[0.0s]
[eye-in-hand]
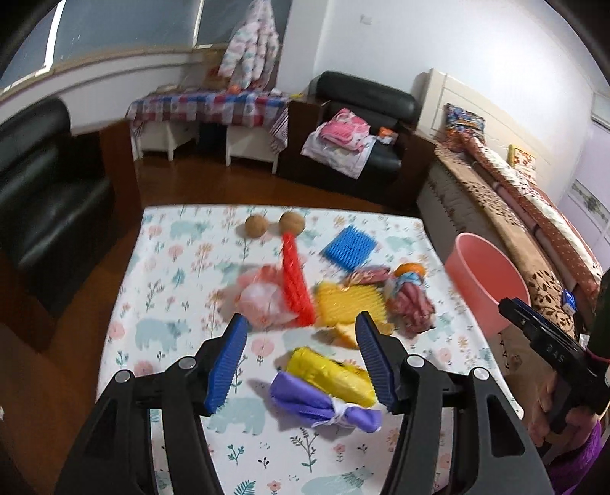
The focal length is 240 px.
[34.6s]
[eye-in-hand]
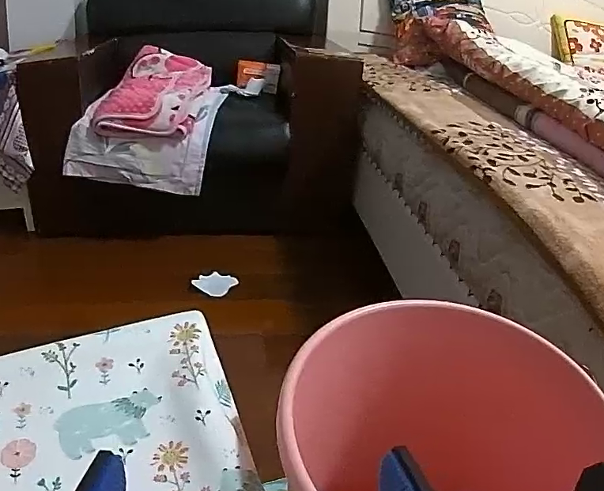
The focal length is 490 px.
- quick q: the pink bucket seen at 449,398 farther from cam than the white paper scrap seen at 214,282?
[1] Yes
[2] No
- [2] No
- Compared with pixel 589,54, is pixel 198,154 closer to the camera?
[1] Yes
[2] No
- [1] Yes
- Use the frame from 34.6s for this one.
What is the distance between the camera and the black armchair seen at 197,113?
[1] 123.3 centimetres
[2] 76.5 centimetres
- [1] 123.3 centimetres
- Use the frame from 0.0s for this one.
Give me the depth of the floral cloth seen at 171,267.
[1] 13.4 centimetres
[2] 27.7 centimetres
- [2] 27.7 centimetres
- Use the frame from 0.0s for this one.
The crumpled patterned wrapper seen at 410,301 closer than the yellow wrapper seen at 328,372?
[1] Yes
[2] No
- [2] No
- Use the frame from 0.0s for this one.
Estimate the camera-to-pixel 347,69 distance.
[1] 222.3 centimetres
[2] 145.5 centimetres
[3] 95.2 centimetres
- [2] 145.5 centimetres
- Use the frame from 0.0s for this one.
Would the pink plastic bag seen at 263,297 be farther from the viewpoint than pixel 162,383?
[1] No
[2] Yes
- [2] Yes
